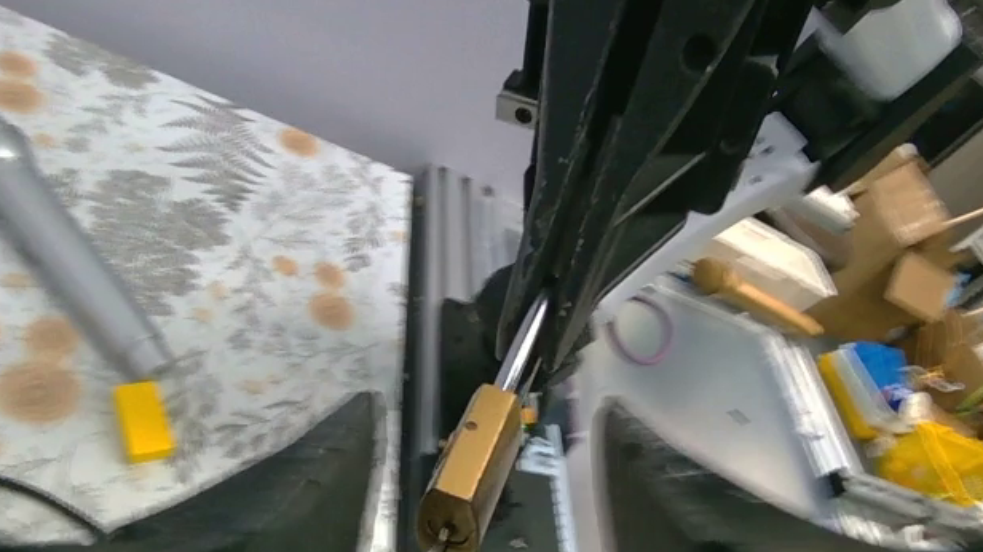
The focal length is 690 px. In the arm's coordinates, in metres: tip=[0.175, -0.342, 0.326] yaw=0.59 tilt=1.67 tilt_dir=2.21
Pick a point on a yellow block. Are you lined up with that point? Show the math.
Yellow block: at (149, 439)
Spot straight below the gripper: (483, 409)
Gap right in the image ≈ -0.077 m
Gap up in the image ≈ 0.158 m, ignoring height (the point only appears below the landing spot because of the viewpoint)
Image right, in the arm's axes = (cos(yaw), sin(yaw)) = (cos(0.59), sin(0.59)) = (0.831, 0.556)
Image up, in the arm's axes = (-sin(yaw), cos(yaw)) = (-0.556, 0.831)
Move = gap right * image right + gap up * image up = -0.077 * (0.831, 0.556) + 0.158 * (-0.556, 0.831) = (-0.152, 0.088) m
Goal = tip + move = (0.175, -0.342) + (-0.152, 0.088) = (0.023, -0.254) m
Length of the move = sqrt((-0.152)^2 + 0.088^2) = 0.176 m
Lined up (within 0.02 m)? 0.176 >= 0.02, so no
